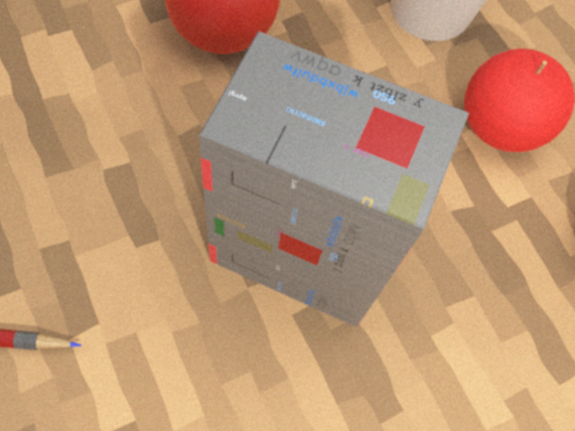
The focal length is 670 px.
Prompt: Estimate the distance from the camera to the box near [320, 175].
a. 13 cm
b. 27 cm
Response: b. 27 cm

Prompt: Estimate the distance from the camera to the point at [255, 22].
a. 44 cm
b. 62 cm
Response: a. 44 cm

Prompt: Estimate the distance from the camera to the point at [234, 253].
a. 38 cm
b. 139 cm
c. 73 cm
Response: a. 38 cm

Prompt: Estimate the distance from the camera to the point at [160, 27].
a. 49 cm
b. 73 cm
Response: a. 49 cm

Prompt: Estimate the distance from the camera to the point at [434, 196].
a. 13 cm
b. 27 cm
Response: b. 27 cm

